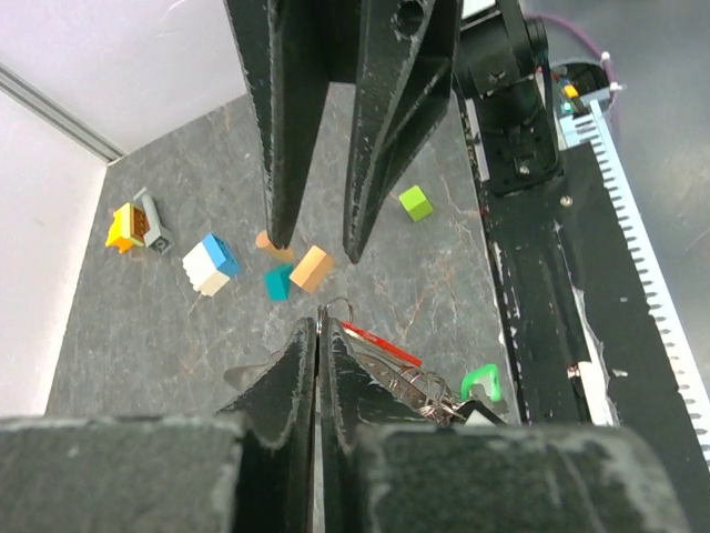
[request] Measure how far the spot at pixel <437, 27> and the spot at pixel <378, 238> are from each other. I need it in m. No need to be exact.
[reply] Around 0.40 m
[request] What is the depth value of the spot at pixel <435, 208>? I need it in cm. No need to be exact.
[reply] Around 54 cm
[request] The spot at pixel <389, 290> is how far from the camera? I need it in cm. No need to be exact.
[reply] Around 53 cm
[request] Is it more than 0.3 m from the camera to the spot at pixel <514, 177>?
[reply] Yes
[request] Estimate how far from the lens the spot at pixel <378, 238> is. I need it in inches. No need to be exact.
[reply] Around 22 in
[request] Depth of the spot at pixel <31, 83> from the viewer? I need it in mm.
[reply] Around 821 mm
